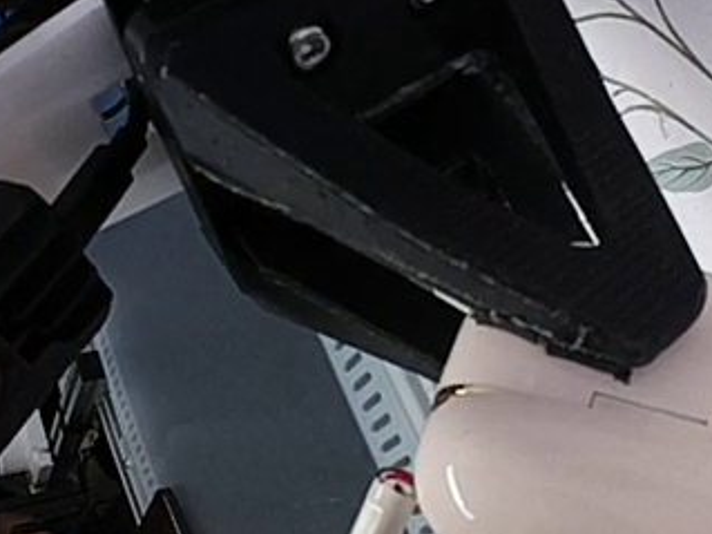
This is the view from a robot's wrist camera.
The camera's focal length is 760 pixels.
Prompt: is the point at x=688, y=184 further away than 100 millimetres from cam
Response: yes

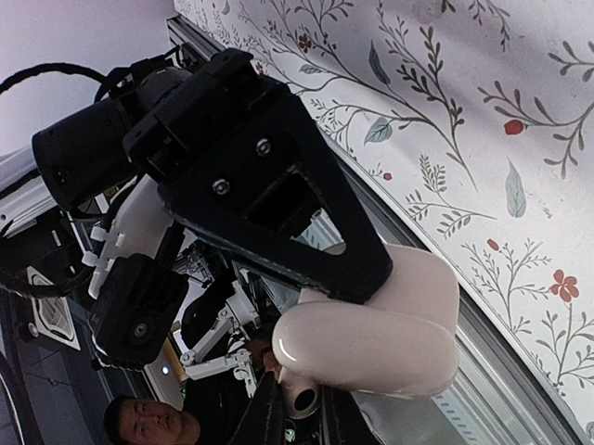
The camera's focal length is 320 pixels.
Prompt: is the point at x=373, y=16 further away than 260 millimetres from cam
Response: no

